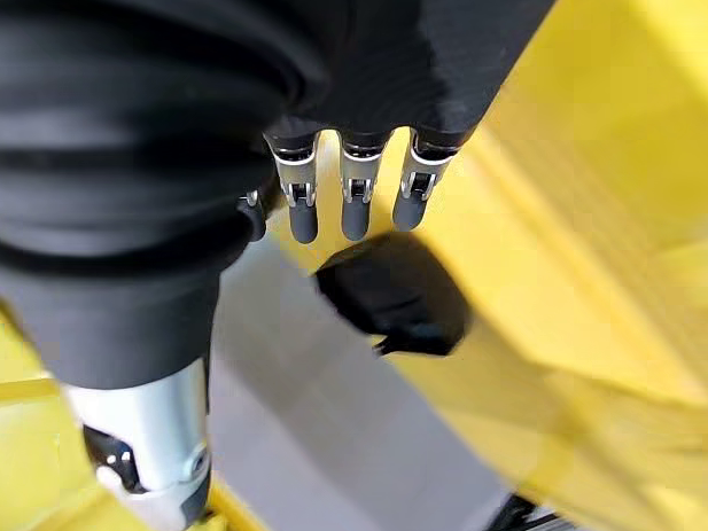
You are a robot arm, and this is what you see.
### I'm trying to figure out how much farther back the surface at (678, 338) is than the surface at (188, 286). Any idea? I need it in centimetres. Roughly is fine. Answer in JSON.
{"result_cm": 20}

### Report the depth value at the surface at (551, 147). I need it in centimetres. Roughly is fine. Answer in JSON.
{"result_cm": 23}

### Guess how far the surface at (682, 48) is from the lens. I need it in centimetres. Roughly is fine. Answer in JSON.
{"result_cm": 17}

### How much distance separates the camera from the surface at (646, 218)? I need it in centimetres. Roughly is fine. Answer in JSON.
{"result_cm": 22}

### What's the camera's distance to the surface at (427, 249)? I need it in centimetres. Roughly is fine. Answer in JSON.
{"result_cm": 39}

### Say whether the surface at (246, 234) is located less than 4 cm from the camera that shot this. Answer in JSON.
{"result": false}

